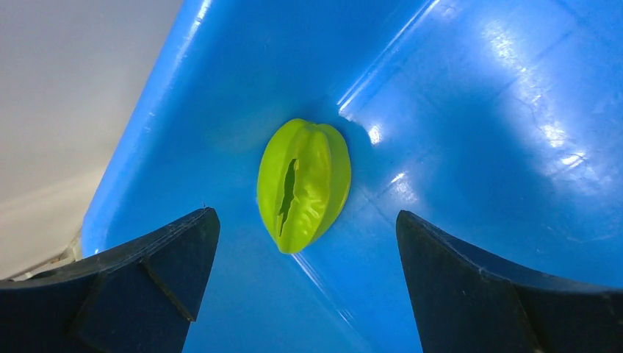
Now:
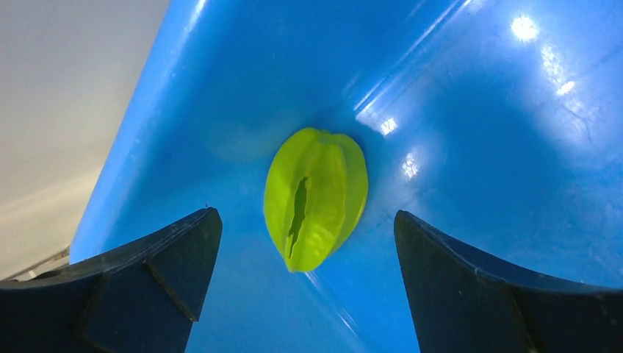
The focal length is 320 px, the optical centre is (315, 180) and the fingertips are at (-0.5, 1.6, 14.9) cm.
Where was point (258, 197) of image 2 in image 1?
[251, 187]
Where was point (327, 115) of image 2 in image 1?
[313, 108]
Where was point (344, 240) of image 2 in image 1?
[331, 222]
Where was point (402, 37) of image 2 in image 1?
[380, 35]
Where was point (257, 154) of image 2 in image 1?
[251, 143]
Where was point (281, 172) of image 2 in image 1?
[272, 158]
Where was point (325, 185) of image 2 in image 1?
[311, 168]
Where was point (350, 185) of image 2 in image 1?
[334, 170]
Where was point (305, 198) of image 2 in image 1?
[294, 179]
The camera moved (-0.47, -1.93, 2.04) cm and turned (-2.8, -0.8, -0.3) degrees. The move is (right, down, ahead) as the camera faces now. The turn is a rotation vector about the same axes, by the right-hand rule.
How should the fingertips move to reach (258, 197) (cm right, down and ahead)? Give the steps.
In image 1: (251, 187)
Lens distortion: small
With the camera's turn undone = (251, 187) rotated by (2.8, 0.8, 0.3) degrees = (256, 171)
Shift in y = 171 - 197 = -26 px
Pixels from centre = 171 - 180 = -9 px
Depth = (focal length × move down - pixels from centre × move ahead) / shift = (320 × (-1.93) - (-9) × 2.04) / (-26) = (-617.6 - (-18.36)) / (-26) = -599.24 / (-26) = 23.0 cm
Right of the camera = (x - centre x) × depth / focal length = (258 - 315) × 23.0 / 320 = -4.1 cm
Down from the camera = (y - centre y) × depth / focal length = (197 - 180) × 23.0 / 320 = 1.2 cm
From the fingertips = (right, down, depth) - fingertips = (-4.1, 1.2, 23.0) - (-0.5, 1.6, 14.9) = (-3.6, -0.4, 8.1) cm
Between the fingers? no
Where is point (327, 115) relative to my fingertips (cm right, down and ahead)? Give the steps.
In image 1: (313, 108)
Lens distortion: small
With the camera's turn undone = (313, 108) rotated by (2.8, 0.8, 0.3) degrees = (318, 91)
Shift in y = 91 - 115 = -24 px
Pixels from centre = 91 - 180 = -89 px
Depth = (focal length × move down - pixels from centre × move ahead) / shift = (320 × (-1.93) - (-89) × 2.04) / (-24) = (-617.6 - (-181.56)) / (-24) = -436.04 / (-24) = 18.2 cm
Right of the camera = (x - centre x) × depth / focal length = (327 - 315) × 18.2 / 320 = 0.7 cm
Down from the camera = (y - centre y) × depth / focal length = (115 - 180) × 18.2 / 320 = -3.7 cm
From the fingertips = (right, down, depth) - fingertips = (0.7, -3.7, 18.2) - (-0.5, 1.6, 14.9) = (1.2, -5.3, 3.3) cm
Between the fingers? no
